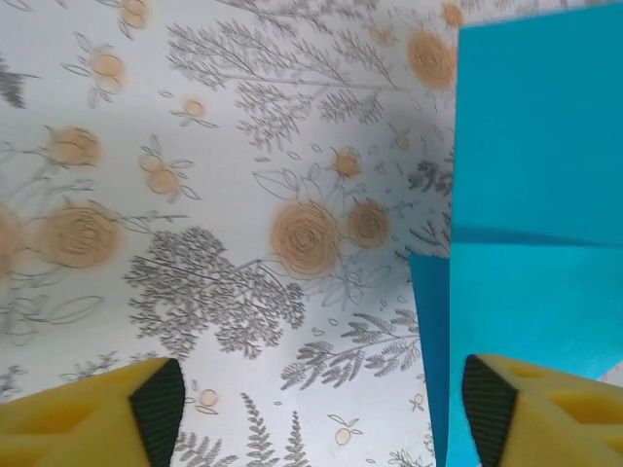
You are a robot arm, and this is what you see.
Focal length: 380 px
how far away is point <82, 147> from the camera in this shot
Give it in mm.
The camera sees point <82, 147> at a depth of 167 millimetres.

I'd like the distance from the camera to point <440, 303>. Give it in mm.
Point <440, 303> lies at roughly 153 millimetres from the camera.

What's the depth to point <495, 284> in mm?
The camera is separated from point <495, 284> by 138 millimetres.

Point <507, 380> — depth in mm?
The camera is separated from point <507, 380> by 73 millimetres.

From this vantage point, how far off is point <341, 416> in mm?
Point <341, 416> sits 196 millimetres from the camera.

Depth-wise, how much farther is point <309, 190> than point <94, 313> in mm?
Point <309, 190> is more remote from the camera than point <94, 313> by 55 millimetres.

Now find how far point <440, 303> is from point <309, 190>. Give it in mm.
Measured in 3D, the distance from point <309, 190> to point <440, 303> is 96 millimetres.

